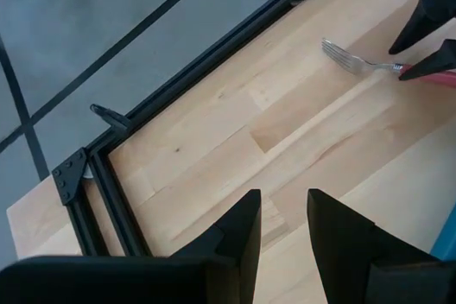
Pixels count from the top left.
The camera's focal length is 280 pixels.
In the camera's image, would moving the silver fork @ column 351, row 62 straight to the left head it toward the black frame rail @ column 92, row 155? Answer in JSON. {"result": "yes"}
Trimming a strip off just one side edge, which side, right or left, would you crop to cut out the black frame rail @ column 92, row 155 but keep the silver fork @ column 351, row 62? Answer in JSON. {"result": "left"}
